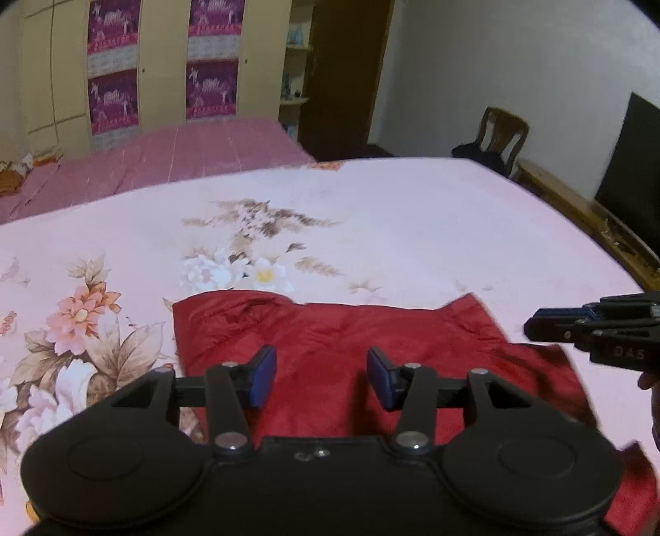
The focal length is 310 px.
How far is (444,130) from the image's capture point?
2142mm

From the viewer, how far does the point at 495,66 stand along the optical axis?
4.847 ft

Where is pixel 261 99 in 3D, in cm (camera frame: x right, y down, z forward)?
(-44.6, -131.3, 191.9)

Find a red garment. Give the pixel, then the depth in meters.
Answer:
(338, 342), 0.180 meters

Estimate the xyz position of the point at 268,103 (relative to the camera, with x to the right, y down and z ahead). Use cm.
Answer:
(-39.6, -130.4, 196.0)

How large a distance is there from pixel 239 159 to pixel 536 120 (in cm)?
178.7

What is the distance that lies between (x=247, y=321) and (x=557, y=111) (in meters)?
2.08

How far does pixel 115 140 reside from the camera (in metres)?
1.59

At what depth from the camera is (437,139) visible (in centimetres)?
223.9

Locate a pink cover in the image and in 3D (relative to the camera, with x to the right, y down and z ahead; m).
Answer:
[173,157], at (-0.633, -0.526, 1.120)

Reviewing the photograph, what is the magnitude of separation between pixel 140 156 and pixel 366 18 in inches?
92.59

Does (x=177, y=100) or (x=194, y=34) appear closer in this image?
(x=194, y=34)

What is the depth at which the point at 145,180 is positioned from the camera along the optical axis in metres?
0.94

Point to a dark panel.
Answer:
(631, 173)

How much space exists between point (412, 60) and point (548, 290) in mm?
2737

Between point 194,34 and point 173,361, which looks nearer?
point 173,361

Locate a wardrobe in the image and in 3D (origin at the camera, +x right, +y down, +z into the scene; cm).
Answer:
(165,66), at (-102.0, -139.2, 143.4)

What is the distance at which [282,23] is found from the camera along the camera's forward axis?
1.55m

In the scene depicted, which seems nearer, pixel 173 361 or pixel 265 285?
pixel 173 361

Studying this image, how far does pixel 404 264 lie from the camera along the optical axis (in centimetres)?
29.7

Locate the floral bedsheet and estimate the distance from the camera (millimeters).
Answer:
(371,231), 340 millimeters

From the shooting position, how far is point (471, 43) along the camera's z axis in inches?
61.05

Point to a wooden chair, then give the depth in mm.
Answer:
(501, 136), 1647 mm
